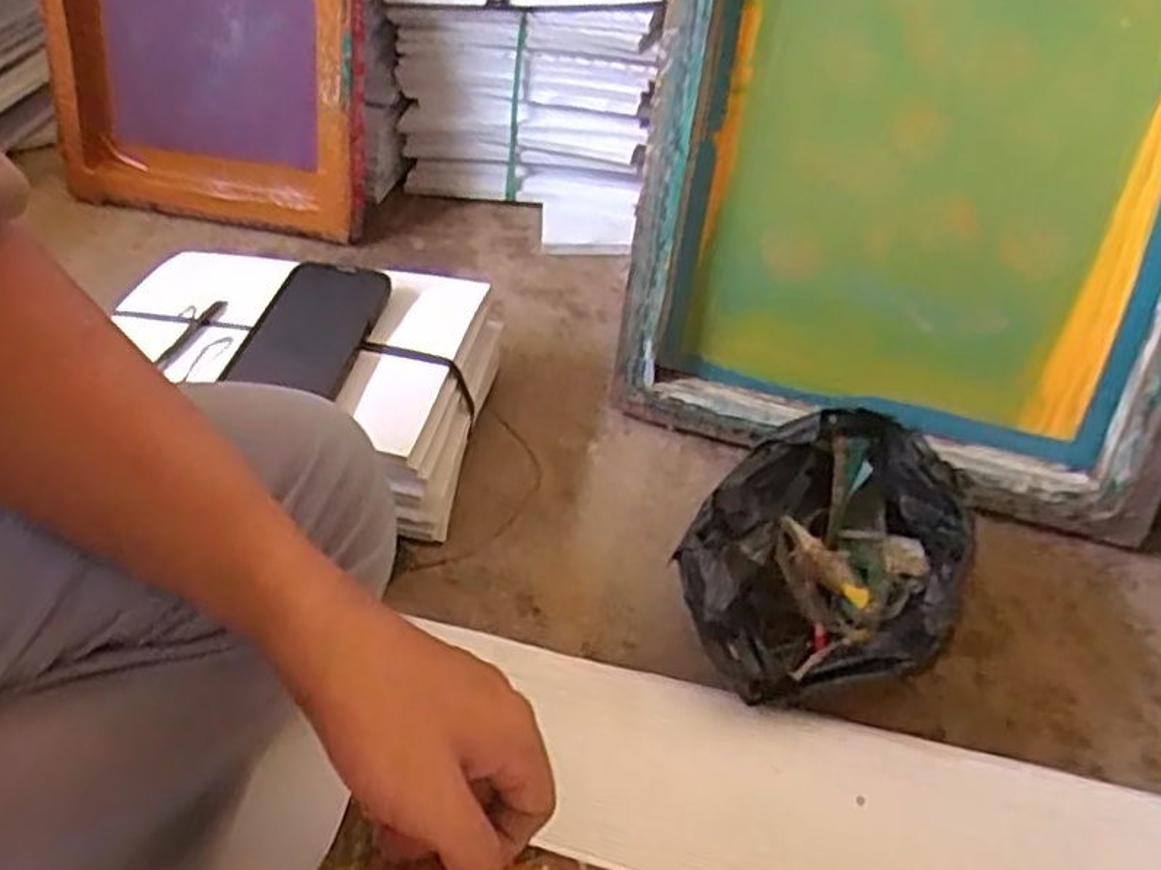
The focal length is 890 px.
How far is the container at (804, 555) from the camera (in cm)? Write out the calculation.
Edges: (671, 557), (974, 555)
Actual span ≈ 17.7 cm
Span in pixels = √((974 - 671)² + (557 - 555)²) = 303 px
Distance = focal length · actual span / span in pixels = 890 · 17.7 / 303 = 52.0 cm
